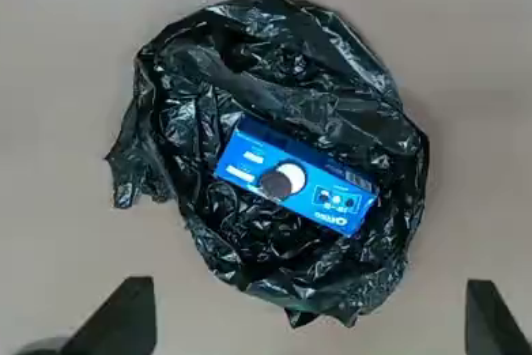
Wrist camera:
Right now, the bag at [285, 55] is 383 mm from the gripper tips.
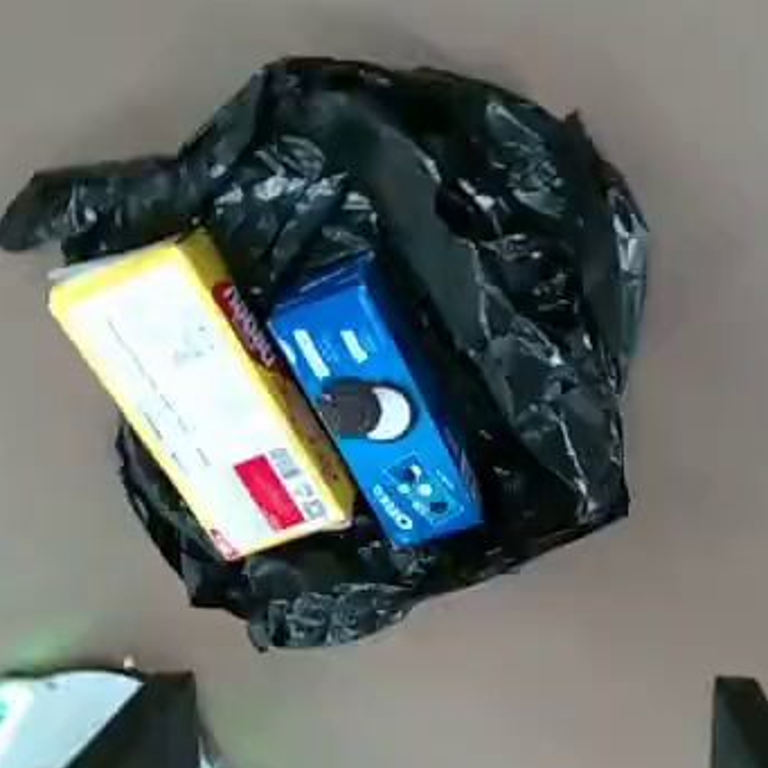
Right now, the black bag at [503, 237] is 303 mm from the gripper tips.
